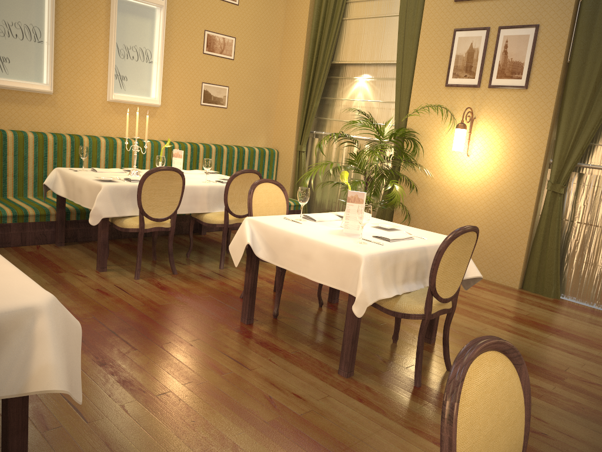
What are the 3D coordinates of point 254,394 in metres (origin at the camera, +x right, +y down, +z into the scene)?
(-0.24, 0.88, 2.72)

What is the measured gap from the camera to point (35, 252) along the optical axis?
15.6 ft

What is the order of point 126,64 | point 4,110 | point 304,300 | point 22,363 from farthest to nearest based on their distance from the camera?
point 126,64 → point 4,110 → point 304,300 → point 22,363

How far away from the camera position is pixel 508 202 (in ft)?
17.8

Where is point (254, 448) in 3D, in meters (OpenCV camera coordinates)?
(-0.20, 0.97, 2.27)

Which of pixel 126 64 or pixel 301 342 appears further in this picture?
pixel 126 64

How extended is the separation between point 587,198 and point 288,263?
11.3 feet

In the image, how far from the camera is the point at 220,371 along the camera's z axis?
293 centimetres

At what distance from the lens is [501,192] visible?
5.47 metres

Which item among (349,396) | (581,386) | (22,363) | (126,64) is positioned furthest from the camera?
(126,64)

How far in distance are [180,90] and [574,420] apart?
559 cm

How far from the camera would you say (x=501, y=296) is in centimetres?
506

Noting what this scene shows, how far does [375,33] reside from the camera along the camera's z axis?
6640 mm

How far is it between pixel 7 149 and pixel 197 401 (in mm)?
3927

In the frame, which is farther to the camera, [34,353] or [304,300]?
[304,300]

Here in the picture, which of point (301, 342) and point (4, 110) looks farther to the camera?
point (4, 110)

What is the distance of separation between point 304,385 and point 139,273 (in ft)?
6.77

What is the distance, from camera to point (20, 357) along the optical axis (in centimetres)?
159

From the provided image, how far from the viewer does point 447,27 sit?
5800mm

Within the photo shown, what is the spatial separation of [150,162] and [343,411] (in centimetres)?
456

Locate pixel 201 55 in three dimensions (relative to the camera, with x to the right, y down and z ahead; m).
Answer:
(-1.29, -2.21, 6.74)

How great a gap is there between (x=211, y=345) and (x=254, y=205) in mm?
1222

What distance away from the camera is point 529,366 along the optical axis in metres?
3.47
